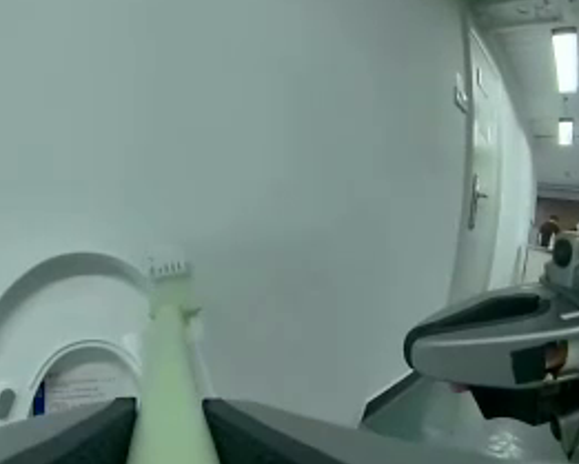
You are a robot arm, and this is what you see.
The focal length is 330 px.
<question>Out of the point at x=249, y=85 and the point at x=351, y=116, which is closer in?</question>
<answer>point at x=249, y=85</answer>
<question>Is the point at x=265, y=1 more distant from the camera than 42 centimetres? True or false?</question>
<answer>True.</answer>
<question>Which one's nearer, the point at x=136, y=98 or the point at x=21, y=307?</question>
<answer>point at x=21, y=307</answer>
<question>How far from the camera would you say the point at x=100, y=263 is in cm? Leave out the unit.</question>
<answer>39.1</answer>
